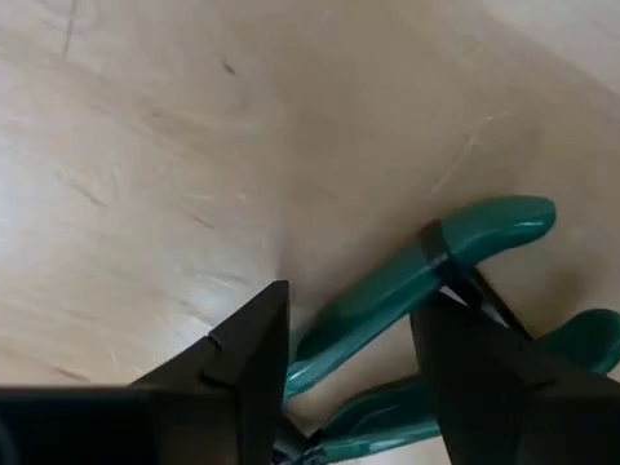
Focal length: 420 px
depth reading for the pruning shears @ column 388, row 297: 9.8cm
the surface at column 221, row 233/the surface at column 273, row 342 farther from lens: the surface at column 221, row 233
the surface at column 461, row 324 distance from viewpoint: 8.0cm
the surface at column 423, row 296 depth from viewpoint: 9.6cm
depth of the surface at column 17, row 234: 10.8cm
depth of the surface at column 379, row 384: 12.7cm
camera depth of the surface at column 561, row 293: 10.5cm
